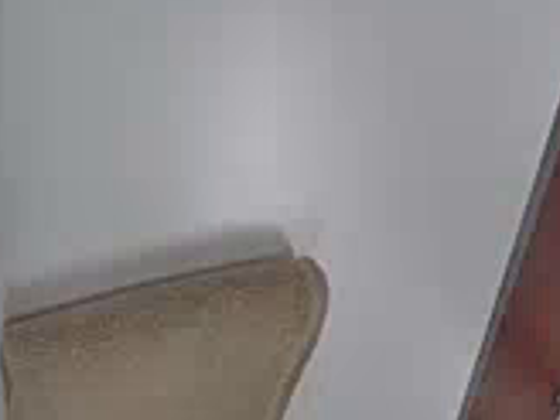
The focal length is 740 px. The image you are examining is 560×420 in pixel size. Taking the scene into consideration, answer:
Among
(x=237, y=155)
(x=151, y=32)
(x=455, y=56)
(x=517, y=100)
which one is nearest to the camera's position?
(x=151, y=32)

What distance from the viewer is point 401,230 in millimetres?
473

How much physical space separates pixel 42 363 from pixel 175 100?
0.422ft

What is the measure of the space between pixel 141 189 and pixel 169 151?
2.1cm

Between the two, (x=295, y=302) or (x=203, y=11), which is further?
(x=295, y=302)

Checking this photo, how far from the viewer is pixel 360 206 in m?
0.43

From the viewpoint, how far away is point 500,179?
51.5 cm

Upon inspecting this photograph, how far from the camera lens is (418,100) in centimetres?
41.5

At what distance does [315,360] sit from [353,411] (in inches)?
3.64

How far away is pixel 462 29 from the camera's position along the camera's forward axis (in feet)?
1.33

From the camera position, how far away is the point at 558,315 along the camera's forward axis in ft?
9.96

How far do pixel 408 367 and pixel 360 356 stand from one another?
70mm

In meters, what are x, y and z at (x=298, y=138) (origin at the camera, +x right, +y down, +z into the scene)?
(0.009, -0.037, 0.374)

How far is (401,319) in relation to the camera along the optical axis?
0.53 m

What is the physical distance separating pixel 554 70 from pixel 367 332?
213 millimetres

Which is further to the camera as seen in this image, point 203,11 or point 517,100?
point 517,100

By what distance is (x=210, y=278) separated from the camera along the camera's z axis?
37.1cm

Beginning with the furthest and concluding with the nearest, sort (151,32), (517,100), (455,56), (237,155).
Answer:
(517,100), (455,56), (237,155), (151,32)

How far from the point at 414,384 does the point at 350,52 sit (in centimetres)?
32.5

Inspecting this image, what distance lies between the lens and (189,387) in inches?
15.36

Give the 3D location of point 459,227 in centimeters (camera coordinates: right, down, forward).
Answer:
(12.1, 1.0, 51.3)

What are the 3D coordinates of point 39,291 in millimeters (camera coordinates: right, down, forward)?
(-107, 36, 325)
